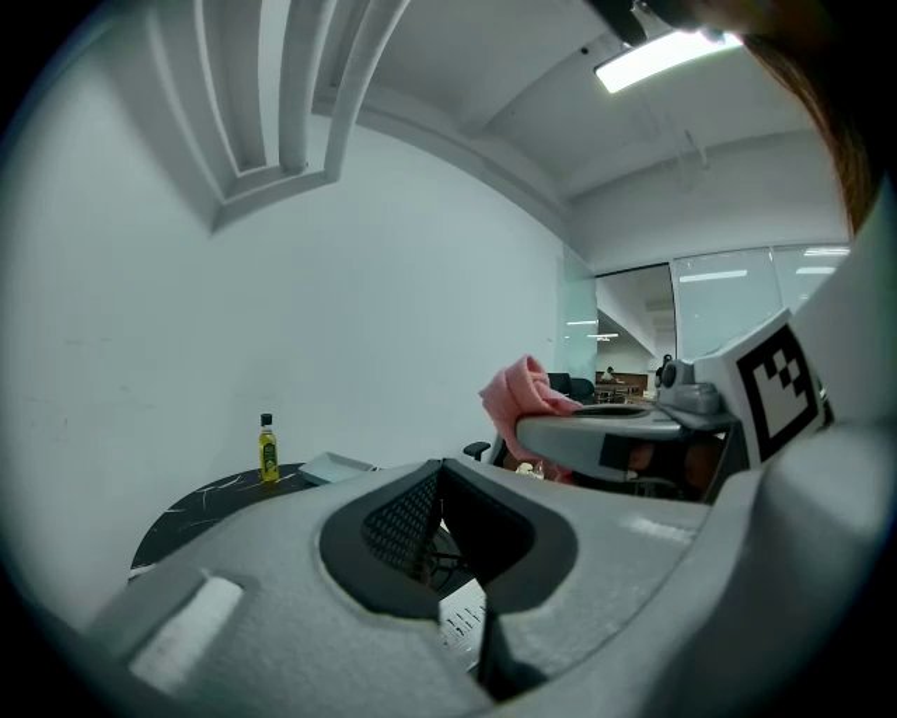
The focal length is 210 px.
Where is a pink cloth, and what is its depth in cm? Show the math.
Pixel: (519, 393)
Endpoints: (500, 433), (549, 386)
Apparent size = sqrt((549 - 500)^2 + (433 - 386)^2) = 68 px
True size ≈ 5.1 cm
Distance = focal length * true size / apparent size = 210 * 5.1 / 68 = 15.8 cm
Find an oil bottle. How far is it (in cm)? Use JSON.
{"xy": [266, 439], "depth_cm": 49.3}
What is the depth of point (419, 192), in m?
1.122
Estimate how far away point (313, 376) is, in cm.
87.0
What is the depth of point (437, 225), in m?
1.189
